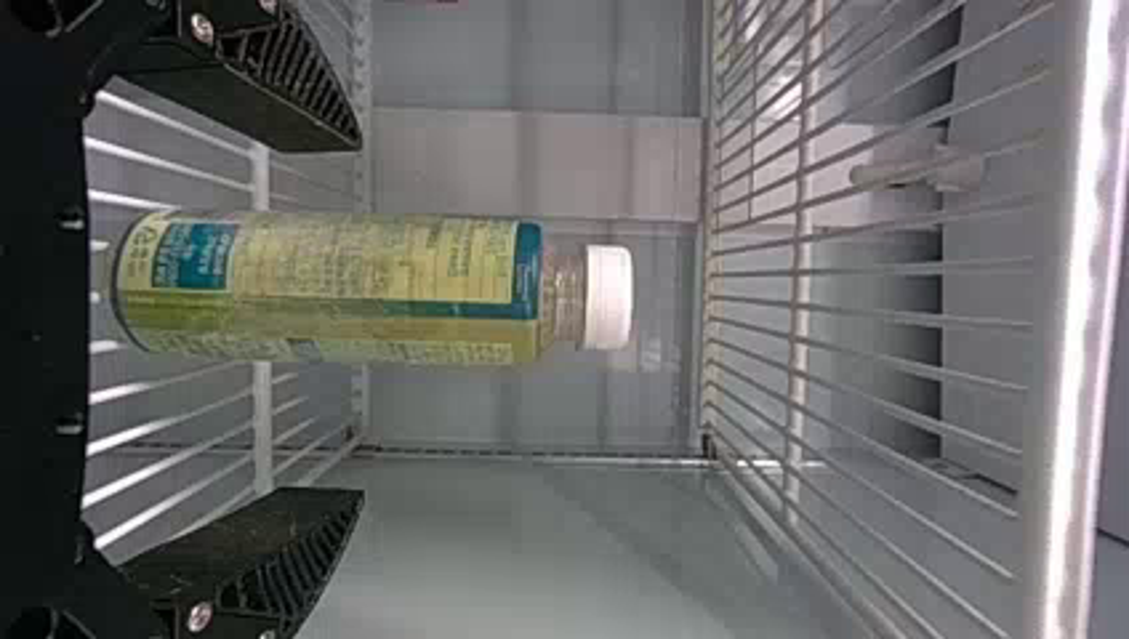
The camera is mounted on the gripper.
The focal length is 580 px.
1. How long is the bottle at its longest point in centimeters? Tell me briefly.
Roughly 17.8 centimetres at its longest.
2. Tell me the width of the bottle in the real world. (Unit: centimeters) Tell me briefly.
Something like 5.2 centimetres.
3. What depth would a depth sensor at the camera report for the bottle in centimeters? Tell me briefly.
19.6 centimetres from the camera.
